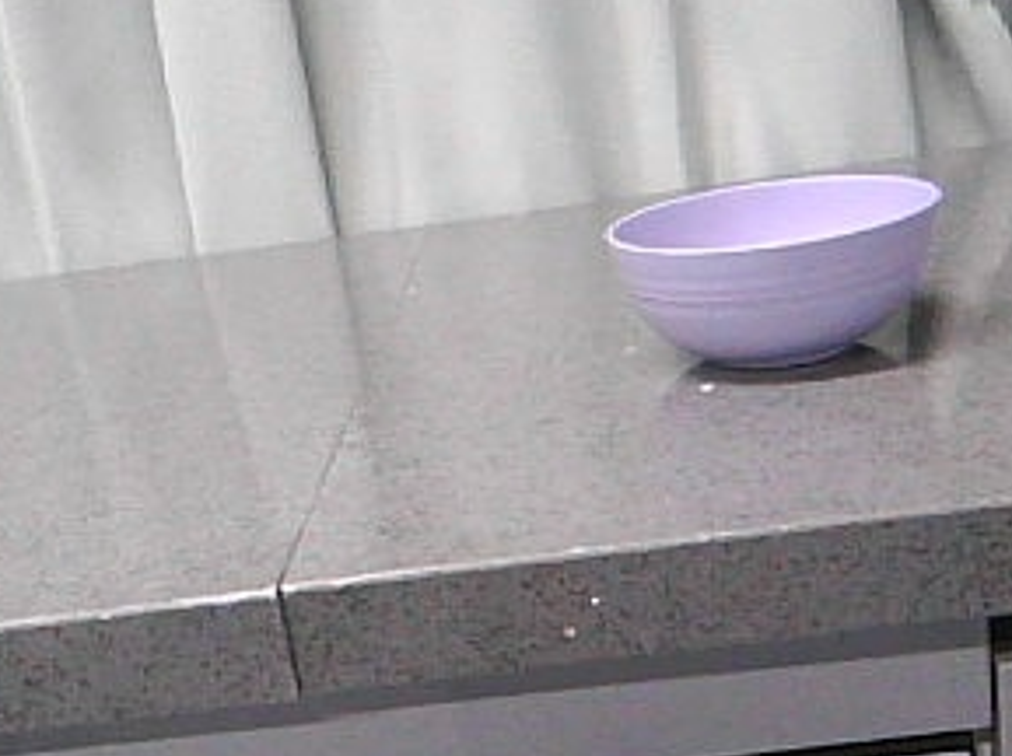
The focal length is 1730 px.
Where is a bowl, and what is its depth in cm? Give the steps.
Pixel: (761, 271)
Edge pixels: (629, 293), (927, 253)
Size in pixels = sqrt((927 - 629)^2 + (293 - 253)^2) = 301 px
True size ≈ 11.6 cm
Depth = focal length * true size / size in pixels = 1730 * 11.6 / 301 = 66.7 cm
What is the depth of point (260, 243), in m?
1.149
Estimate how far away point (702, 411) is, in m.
0.663
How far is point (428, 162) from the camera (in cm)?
113.9
